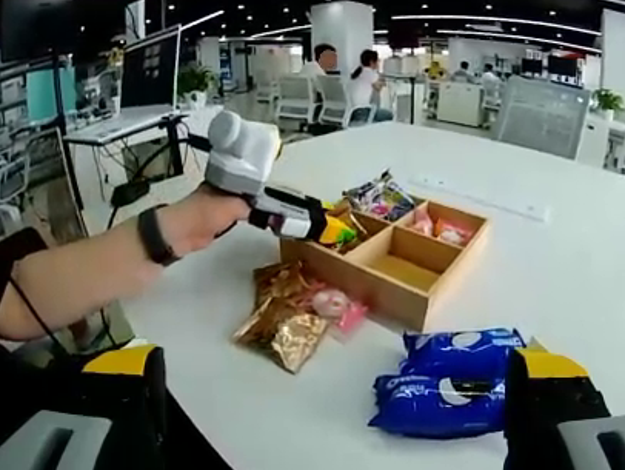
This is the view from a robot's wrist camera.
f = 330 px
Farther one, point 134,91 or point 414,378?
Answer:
point 134,91
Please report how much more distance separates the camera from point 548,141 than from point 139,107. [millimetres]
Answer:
~197 mm
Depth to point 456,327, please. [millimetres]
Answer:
~297 mm
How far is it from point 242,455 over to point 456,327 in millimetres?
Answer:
~232 mm
